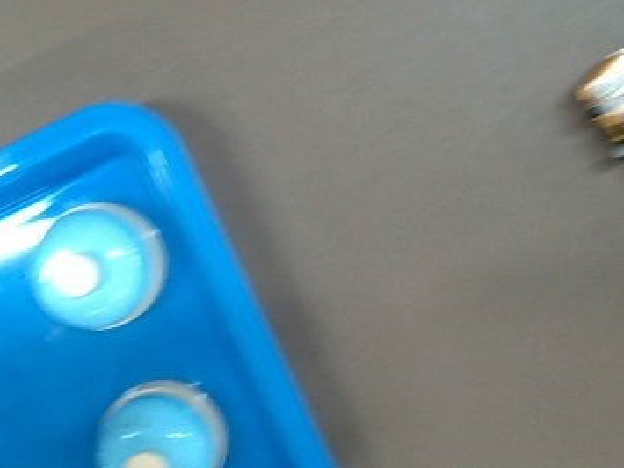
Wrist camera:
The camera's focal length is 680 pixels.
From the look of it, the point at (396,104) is 0.342 metres from the camera.
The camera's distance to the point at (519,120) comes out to 0.341 metres.
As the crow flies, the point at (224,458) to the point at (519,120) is 0.230 metres.
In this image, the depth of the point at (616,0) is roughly 0.335 metres.
